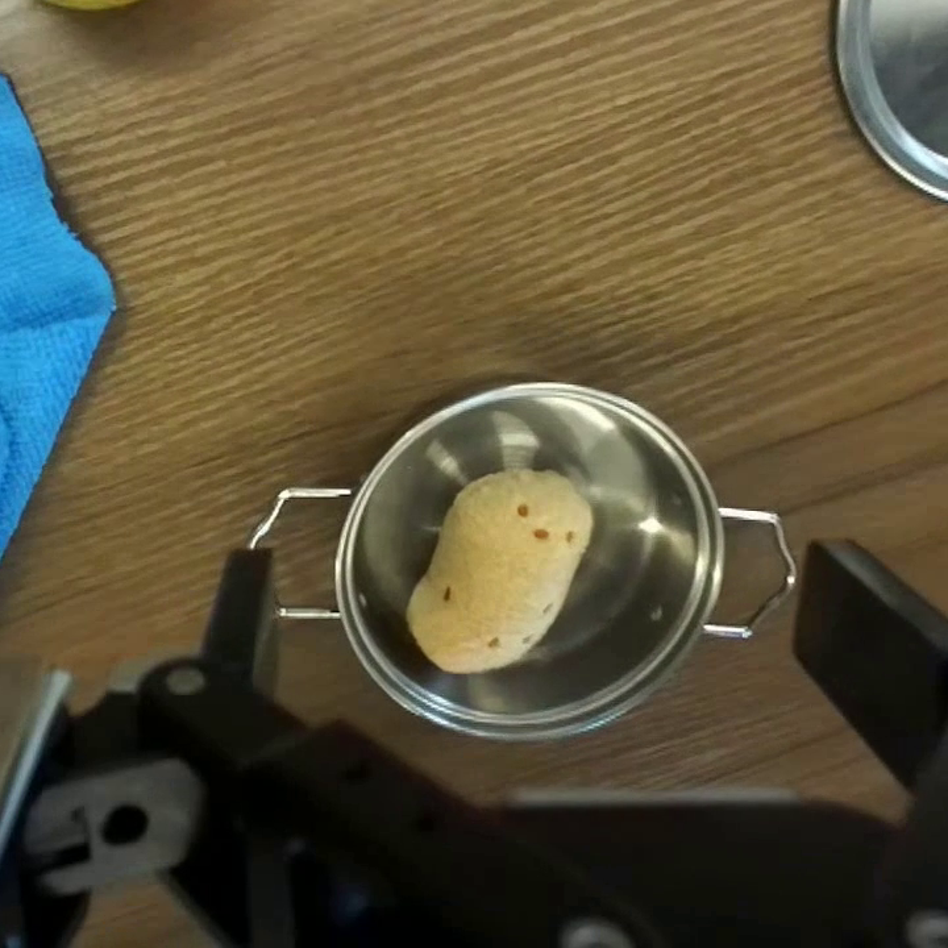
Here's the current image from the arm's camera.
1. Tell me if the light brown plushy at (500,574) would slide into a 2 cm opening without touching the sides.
no
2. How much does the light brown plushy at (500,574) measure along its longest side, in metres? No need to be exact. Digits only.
0.06
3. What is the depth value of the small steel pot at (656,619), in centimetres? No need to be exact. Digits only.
27
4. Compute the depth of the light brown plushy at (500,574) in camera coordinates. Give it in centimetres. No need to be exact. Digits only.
26
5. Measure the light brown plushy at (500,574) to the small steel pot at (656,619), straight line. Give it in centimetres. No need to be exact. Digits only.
5
